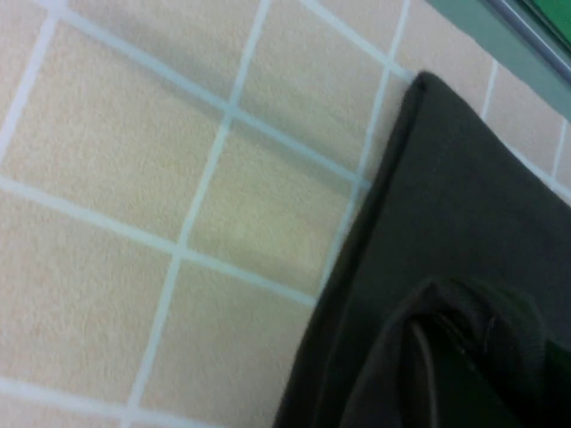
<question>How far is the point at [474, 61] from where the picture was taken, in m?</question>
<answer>0.216 m</answer>
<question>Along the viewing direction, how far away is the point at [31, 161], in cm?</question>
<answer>12.6 cm</answer>
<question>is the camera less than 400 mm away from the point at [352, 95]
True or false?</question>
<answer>true</answer>
